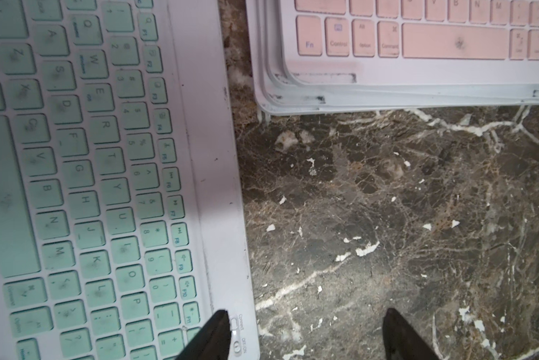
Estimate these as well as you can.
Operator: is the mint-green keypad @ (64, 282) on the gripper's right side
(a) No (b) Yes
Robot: a
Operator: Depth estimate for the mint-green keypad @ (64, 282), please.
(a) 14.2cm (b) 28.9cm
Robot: a
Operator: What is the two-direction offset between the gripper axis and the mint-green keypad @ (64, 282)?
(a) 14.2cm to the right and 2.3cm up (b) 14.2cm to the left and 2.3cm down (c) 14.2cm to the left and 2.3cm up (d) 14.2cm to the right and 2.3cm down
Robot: b
